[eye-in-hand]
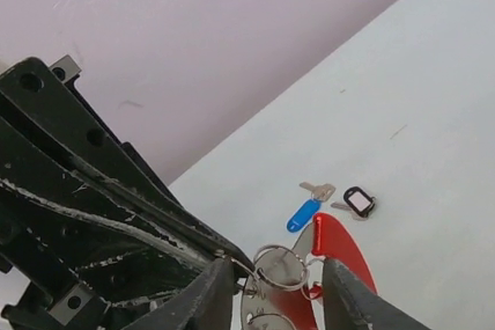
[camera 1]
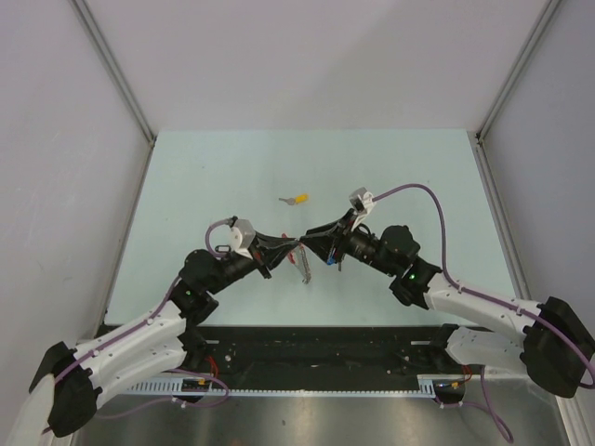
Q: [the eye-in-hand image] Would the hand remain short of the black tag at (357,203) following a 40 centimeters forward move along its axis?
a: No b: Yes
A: a: No
